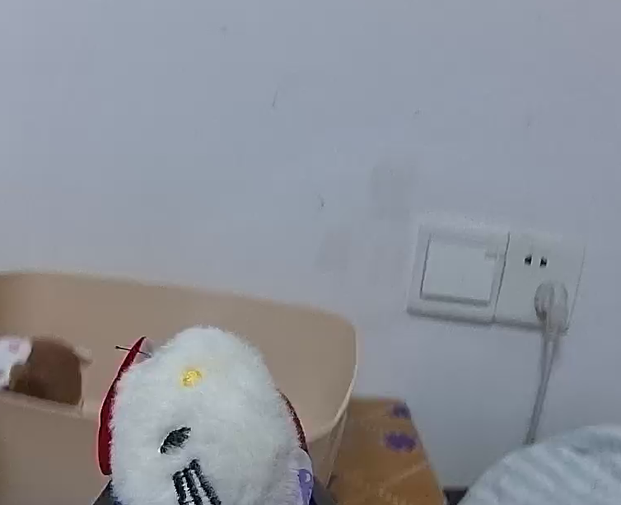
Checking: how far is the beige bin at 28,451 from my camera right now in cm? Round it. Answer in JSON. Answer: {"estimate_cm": 27}
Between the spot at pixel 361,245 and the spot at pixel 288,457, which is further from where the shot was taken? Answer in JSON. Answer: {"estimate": "spot at pixel 361,245"}
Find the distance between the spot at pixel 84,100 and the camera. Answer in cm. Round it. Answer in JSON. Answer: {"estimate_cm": 51}
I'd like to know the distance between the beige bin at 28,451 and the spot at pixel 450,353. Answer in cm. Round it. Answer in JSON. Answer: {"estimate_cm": 42}
